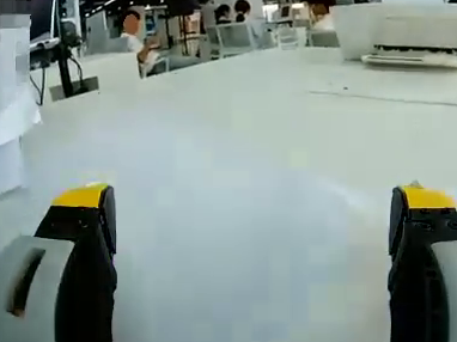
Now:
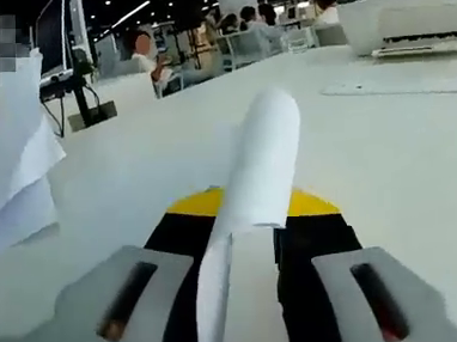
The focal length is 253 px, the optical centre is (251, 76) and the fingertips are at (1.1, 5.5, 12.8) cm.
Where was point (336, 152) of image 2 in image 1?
[318, 148]
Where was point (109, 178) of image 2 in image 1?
[82, 149]
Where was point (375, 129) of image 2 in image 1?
[359, 131]
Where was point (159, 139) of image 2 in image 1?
[138, 117]
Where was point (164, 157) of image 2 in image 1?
[141, 135]
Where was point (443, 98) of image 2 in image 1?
[428, 110]
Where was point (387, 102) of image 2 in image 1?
[373, 106]
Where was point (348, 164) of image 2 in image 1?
[329, 161]
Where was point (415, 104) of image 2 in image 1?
[402, 112]
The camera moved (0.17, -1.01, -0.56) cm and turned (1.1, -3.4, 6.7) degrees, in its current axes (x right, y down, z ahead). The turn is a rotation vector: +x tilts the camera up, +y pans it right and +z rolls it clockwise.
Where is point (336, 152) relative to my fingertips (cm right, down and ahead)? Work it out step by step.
Same point in image 1: (318, 148)
Lens distortion: small
Corrected for the turn = (318, 148) rotated by (-1.1, 3.4, -6.7) degrees = (343, 145)
Disparity in x = 343 - 336 = 7 px, too small to triangulate
Estimated depth ≈ 21.4 cm
Right of the camera ≈ 7.7 cm
Down from the camera ≈ 6.9 cm
Offset = (right, down, depth) - fingertips = (7.7, 6.9, 21.4) - (1.1, 5.5, 12.8) = (6.6, 1.4, 8.6) cm
Would the fingertips close on that exact spot? no
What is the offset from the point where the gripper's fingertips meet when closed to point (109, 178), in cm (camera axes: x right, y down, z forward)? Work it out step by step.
Same point in image 1: (82, 149)
Lens distortion: too large to triangulate
Estimated depth ≈ 24.1 cm
Right of the camera ≈ -16.5 cm
Down from the camera ≈ 11.8 cm
Offset = (right, down, depth) - fingertips = (-16.5, 11.8, 24.1) - (1.1, 5.5, 12.8) = (-17.6, 6.3, 11.3) cm
Would the fingertips close on that exact spot? no
